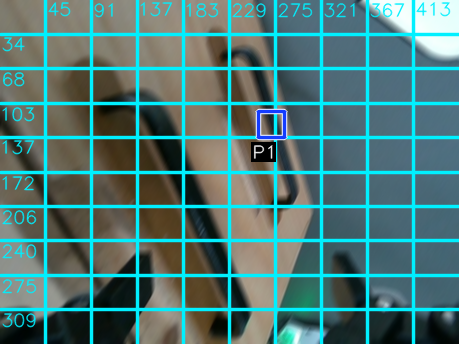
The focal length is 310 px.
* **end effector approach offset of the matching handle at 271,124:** 14 cm
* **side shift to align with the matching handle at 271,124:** right by 2 cm
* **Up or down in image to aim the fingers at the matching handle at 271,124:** up
